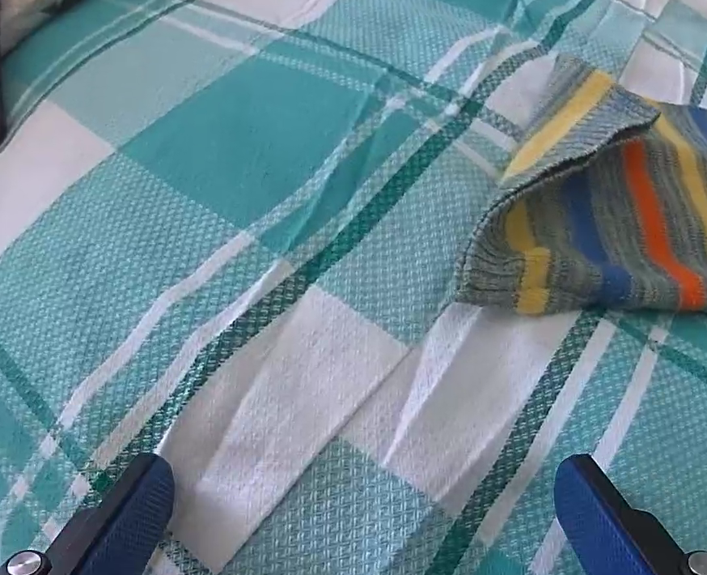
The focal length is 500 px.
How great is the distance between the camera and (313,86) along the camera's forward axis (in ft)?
0.60

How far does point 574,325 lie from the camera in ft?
0.44

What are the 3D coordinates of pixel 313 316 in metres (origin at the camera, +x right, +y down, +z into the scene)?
(-0.011, 0.008, 0.134)

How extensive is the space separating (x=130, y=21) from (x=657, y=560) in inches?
11.98

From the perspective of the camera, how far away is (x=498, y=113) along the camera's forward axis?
17.6 cm

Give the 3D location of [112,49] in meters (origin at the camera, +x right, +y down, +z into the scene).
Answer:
(-0.121, -0.121, 0.211)

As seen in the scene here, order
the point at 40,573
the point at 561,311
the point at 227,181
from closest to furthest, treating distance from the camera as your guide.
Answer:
the point at 40,573, the point at 561,311, the point at 227,181

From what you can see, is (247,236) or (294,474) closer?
(294,474)

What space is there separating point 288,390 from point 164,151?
103 mm

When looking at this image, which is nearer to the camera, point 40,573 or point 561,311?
point 40,573

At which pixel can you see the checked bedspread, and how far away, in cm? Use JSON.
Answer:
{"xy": [222, 237], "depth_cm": 14.7}

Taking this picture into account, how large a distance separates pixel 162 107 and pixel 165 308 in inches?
3.75

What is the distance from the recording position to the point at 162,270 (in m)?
0.14

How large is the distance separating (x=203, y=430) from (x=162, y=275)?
4.9 cm

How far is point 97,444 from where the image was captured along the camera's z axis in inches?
4.48

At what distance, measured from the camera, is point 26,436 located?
0.12 m

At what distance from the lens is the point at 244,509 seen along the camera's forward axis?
10.7 centimetres

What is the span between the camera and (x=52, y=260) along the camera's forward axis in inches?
5.70
